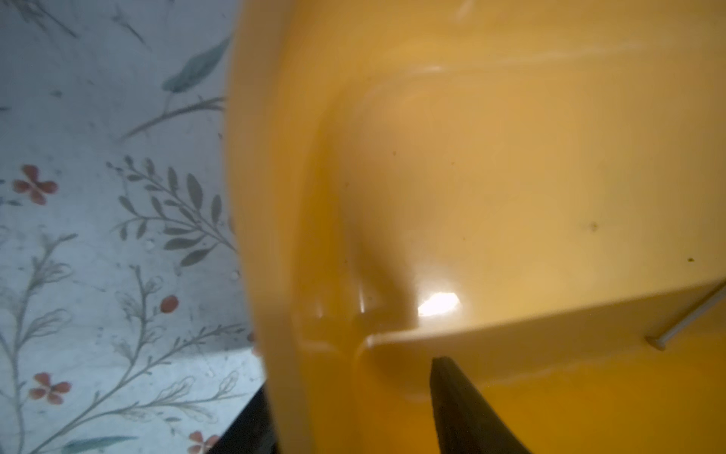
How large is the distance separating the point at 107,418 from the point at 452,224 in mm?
162

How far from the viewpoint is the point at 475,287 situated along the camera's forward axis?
0.364ft

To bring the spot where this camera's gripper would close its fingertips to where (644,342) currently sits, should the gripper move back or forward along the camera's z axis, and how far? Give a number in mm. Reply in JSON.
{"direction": "forward", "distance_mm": 34}

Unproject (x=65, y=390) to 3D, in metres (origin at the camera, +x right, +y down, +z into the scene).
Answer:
(-0.118, 0.061, 0.101)

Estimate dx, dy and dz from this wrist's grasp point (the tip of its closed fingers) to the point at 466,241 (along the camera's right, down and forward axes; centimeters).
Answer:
(4.3, -4.5, 1.0)

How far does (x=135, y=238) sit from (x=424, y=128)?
0.11 metres

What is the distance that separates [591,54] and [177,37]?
0.14m

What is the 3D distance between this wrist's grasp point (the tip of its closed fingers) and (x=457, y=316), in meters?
0.05

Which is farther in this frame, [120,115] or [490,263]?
[490,263]

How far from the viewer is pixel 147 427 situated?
0.11 meters

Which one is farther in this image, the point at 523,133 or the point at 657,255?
the point at 657,255

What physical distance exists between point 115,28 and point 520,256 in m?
0.16

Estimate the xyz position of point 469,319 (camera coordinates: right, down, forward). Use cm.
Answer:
(4.8, 3.9, 11.4)

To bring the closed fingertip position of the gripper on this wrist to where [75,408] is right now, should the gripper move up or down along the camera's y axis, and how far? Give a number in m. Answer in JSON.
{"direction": "down", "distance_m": 0.018}

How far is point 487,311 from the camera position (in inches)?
4.50

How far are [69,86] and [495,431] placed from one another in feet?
0.51

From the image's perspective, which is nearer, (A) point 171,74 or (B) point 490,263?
(A) point 171,74

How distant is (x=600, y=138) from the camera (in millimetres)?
98

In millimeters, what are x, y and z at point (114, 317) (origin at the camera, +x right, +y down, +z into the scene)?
(-95, 33, 97)

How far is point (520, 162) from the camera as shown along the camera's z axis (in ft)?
0.32

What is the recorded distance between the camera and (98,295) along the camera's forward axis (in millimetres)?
95

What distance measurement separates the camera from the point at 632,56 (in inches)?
3.59

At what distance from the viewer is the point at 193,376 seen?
0.348ft

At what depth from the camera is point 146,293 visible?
97 mm
